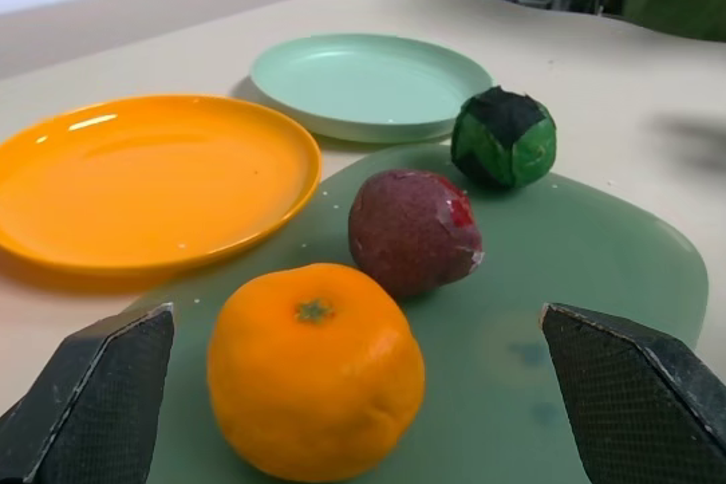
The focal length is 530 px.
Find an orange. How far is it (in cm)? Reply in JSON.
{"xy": [314, 372], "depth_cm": 14.6}
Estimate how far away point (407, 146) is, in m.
0.366
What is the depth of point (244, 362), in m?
0.151
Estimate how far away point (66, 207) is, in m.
0.293
